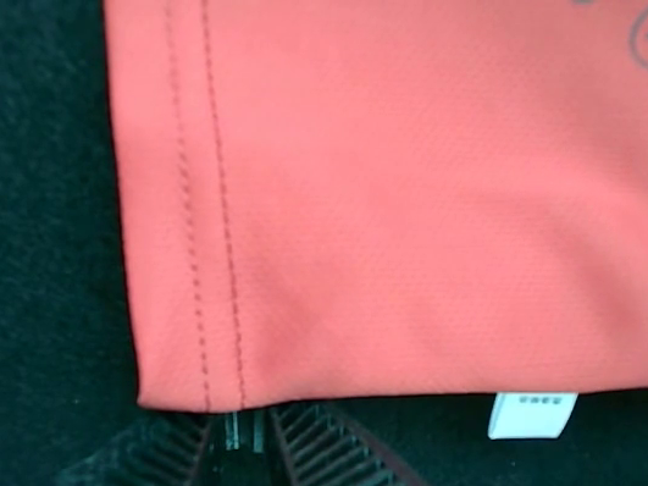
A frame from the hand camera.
<question>Whats the length of the small white tag located at 522,415
Give it in m. Reply in plain English.</question>
<answer>Somewhere around 0.016 m.</answer>
<question>From the camera, how far is the small white tag located at 522,415? Give it in m. Reply in plain English.</question>
<answer>Approximately 0.115 m.</answer>
